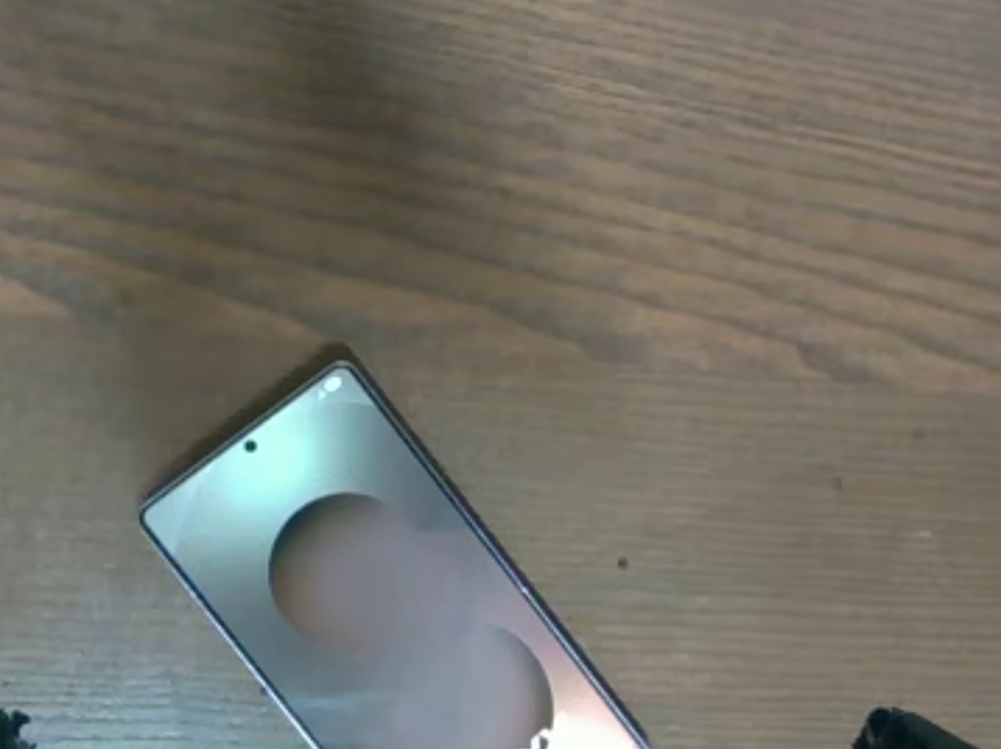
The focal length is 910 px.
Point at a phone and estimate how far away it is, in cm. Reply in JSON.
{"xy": [322, 540], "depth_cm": 27.2}
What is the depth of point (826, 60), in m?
0.340
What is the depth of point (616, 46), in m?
0.321
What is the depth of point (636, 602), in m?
0.297
